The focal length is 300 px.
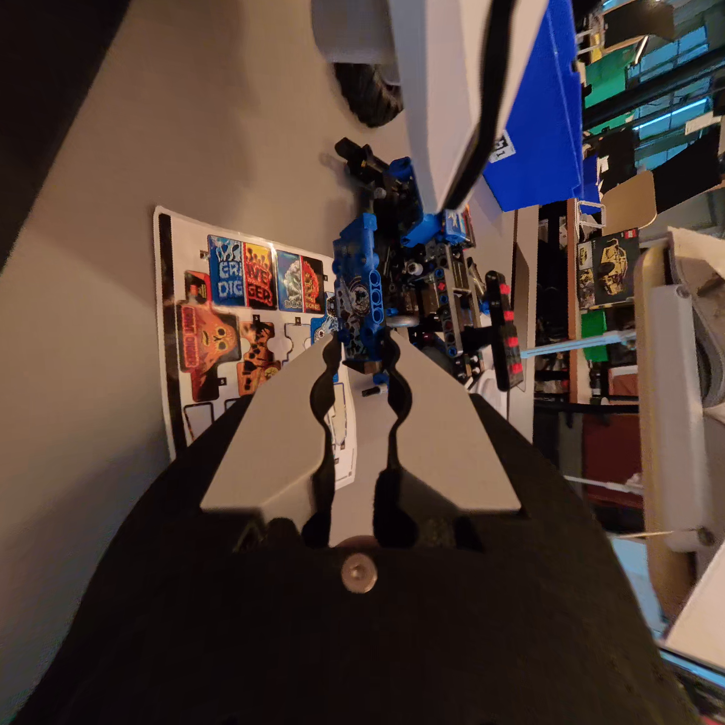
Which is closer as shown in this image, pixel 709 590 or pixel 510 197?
pixel 709 590

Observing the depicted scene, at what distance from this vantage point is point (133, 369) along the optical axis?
0.113m

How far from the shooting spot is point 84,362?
0.103 m

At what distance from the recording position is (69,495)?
0.099 m

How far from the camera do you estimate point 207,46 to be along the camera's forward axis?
0.139 meters

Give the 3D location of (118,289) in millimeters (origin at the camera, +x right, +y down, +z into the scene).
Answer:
(-89, -27, 111)

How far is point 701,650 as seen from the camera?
8.01 inches

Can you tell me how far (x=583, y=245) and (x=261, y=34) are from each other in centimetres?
208.2

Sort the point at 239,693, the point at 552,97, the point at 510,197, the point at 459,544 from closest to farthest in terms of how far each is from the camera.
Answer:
the point at 239,693
the point at 459,544
the point at 552,97
the point at 510,197

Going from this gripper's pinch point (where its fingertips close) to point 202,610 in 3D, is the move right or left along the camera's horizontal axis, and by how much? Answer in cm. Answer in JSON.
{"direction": "left", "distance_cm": 2.4}

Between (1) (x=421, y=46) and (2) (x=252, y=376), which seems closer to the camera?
(1) (x=421, y=46)

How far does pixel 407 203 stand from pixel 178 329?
0.148m

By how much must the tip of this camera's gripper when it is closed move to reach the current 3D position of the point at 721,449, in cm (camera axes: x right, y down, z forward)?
(25.5, 7.6, 6.4)

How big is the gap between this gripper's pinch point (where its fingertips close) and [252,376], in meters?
0.059

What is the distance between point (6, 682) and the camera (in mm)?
87

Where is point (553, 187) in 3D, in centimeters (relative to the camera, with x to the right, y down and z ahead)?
(26.0, -23.8, 41.5)

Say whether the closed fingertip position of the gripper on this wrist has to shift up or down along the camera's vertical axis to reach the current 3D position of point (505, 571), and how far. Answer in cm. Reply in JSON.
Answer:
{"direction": "down", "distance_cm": 4.9}

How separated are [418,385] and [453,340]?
9.9 cm

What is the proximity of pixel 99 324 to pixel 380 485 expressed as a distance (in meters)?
0.183

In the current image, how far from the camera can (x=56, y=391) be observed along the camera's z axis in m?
0.098

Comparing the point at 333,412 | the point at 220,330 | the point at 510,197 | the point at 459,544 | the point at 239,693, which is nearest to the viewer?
the point at 239,693

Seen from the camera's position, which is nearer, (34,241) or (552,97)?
(34,241)

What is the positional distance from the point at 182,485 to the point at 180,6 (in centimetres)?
19.5

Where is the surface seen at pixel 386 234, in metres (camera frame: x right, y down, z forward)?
(0.016, -0.086, 0.204)

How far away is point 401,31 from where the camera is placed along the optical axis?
0.249 ft

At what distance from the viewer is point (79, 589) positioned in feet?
0.327

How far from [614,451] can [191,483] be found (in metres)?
1.514
